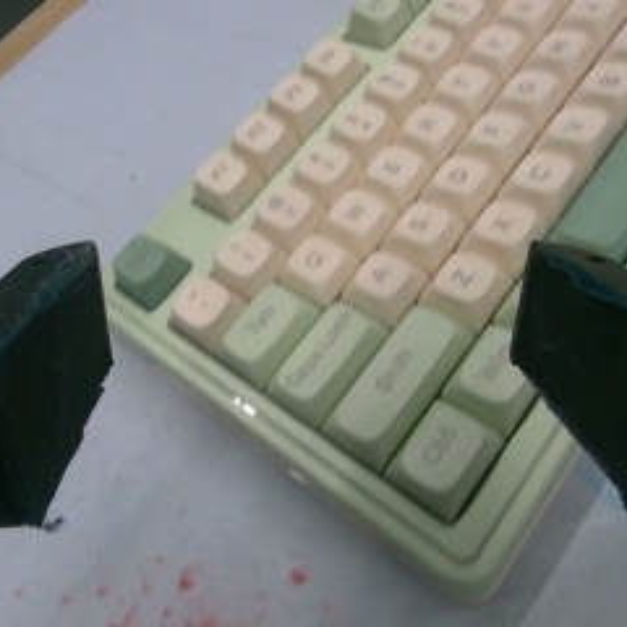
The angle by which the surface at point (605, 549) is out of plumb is 90°.
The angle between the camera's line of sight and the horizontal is 55°.
